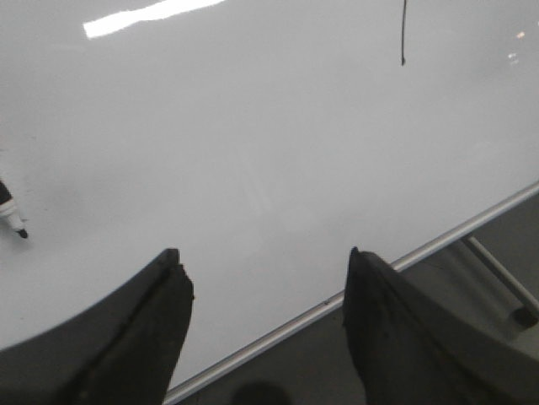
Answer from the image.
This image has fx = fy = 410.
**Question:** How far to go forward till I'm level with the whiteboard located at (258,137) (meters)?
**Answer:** roughly 0.261 meters

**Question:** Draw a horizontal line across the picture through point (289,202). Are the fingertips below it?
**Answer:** yes

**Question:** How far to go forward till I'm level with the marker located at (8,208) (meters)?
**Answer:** roughly 0.176 meters

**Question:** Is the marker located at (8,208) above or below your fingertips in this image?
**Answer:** above

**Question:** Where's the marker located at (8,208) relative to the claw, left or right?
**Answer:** left

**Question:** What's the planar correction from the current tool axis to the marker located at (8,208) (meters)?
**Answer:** left by 0.182 meters, down by 0.047 meters

